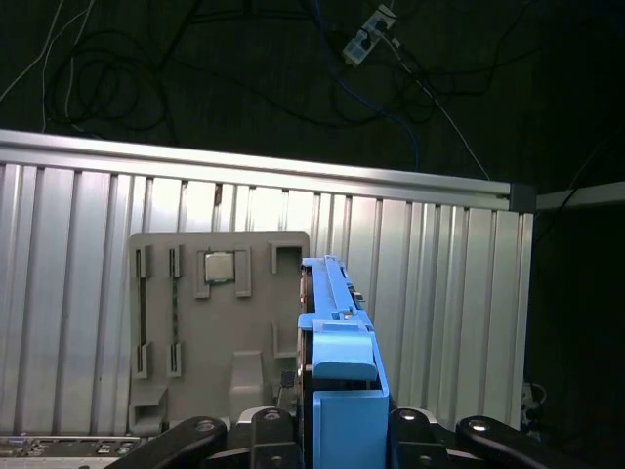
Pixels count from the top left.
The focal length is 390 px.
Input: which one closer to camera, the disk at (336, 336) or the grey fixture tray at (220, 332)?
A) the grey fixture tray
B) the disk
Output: B)
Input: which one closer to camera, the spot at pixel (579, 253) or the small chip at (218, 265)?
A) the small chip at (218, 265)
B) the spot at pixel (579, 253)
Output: A)
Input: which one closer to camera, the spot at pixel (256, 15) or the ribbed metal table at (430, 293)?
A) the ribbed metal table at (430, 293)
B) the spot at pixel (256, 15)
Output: A)
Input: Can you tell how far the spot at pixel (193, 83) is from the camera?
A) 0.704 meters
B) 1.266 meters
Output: B)
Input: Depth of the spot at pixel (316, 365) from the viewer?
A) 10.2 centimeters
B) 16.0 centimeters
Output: A)
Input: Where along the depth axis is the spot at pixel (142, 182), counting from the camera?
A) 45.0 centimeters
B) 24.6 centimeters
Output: A)
